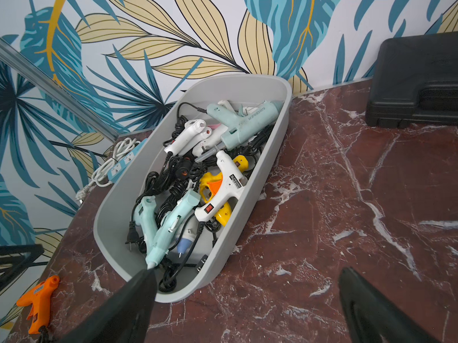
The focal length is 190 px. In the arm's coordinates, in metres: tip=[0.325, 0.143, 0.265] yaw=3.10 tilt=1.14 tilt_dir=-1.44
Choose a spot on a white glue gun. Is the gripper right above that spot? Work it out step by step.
White glue gun: at (234, 181)
Going straight down, the gripper lands at: (305, 310)
Offset right in the image ~ -0.090 m
Offset up in the image ~ 0.182 m
Image right, in the arm's axes = (cos(yaw), sin(yaw)) = (cos(3.10), sin(3.10)) = (-0.999, 0.042)
Image up, in the arm's axes = (-sin(yaw), cos(yaw)) = (-0.042, -0.999)
Move = offset right * image right + offset up * image up = -0.090 * (-0.999, 0.042) + 0.182 * (-0.042, -0.999) = (0.082, -0.186) m
Target = tip + move = (0.325, 0.143) + (0.082, -0.186) = (0.407, -0.043) m
Distance to move = sqrt(0.082**2 + (-0.186)**2) = 0.203 m
Lined up (within 0.02 m)? 0.203 >= 0.02, so no
